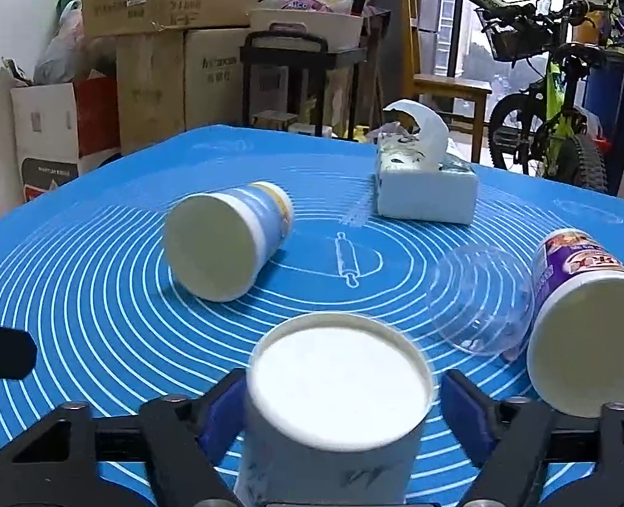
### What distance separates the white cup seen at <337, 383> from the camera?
0.110 meters

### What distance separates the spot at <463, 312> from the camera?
0.277 meters

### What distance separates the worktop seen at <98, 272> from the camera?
0.308 meters

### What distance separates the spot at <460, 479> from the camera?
0.167 meters

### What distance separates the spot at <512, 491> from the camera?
0.057 meters

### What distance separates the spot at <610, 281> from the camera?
0.170 meters

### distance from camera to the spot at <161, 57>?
0.841 meters

